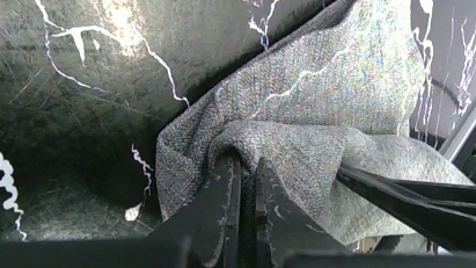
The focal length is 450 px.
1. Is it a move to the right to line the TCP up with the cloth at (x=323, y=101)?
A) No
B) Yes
B
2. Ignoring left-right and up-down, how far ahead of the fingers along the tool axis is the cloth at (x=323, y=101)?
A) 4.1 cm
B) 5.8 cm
B
